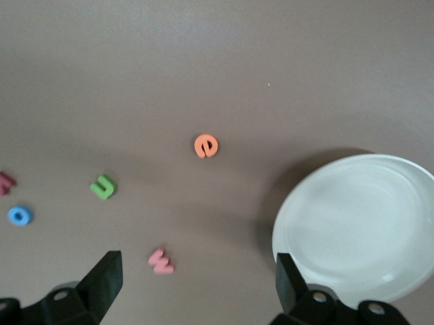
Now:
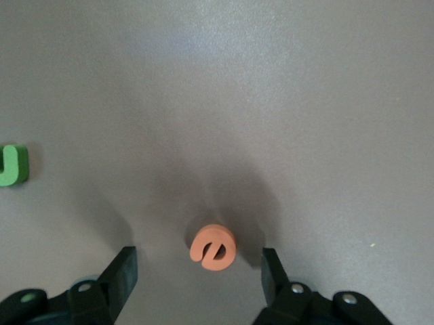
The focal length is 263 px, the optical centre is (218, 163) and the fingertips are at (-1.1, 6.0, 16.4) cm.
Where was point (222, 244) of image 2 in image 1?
[208, 141]
